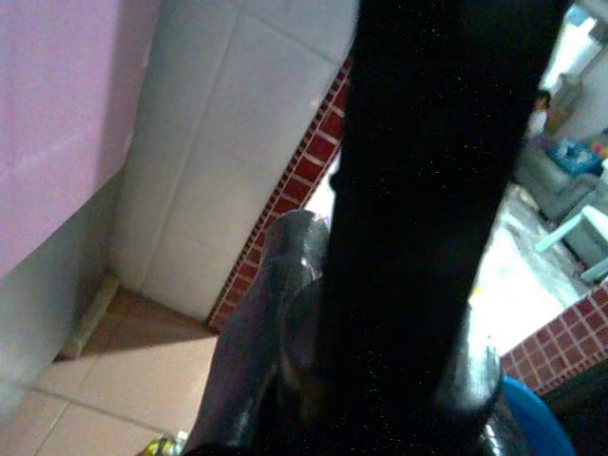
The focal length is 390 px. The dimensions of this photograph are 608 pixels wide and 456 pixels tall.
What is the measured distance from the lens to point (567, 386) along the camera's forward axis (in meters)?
0.99

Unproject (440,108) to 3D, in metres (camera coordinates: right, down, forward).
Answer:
(0.013, -0.012, 0.039)

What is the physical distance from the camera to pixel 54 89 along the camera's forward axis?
355 millimetres

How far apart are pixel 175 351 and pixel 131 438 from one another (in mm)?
191

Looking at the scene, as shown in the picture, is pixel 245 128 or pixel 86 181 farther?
pixel 245 128

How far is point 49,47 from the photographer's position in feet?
1.07

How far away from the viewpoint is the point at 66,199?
1.529 ft

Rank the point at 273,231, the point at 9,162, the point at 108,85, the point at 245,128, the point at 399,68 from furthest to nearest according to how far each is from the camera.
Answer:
the point at 245,128
the point at 108,85
the point at 9,162
the point at 273,231
the point at 399,68

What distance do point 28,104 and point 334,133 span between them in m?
0.45

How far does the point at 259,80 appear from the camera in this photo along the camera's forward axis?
0.64 meters

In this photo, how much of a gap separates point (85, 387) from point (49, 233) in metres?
0.46

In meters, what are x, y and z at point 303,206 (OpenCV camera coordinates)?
(-0.010, -0.040, 0.756)

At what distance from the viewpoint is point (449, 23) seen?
0.04 metres

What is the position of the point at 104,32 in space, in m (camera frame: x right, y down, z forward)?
(-0.213, -0.202, 0.401)

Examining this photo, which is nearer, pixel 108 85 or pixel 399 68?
pixel 399 68

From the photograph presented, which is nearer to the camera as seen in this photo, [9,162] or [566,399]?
[9,162]

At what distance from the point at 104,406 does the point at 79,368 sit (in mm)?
95

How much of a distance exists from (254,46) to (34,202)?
1.284ft

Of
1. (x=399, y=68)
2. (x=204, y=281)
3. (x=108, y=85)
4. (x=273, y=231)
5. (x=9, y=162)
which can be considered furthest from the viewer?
(x=204, y=281)

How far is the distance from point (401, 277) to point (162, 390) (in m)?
0.91

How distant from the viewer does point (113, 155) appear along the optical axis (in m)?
0.56

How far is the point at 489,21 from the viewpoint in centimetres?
3.3

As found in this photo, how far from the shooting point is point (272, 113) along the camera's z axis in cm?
66.9
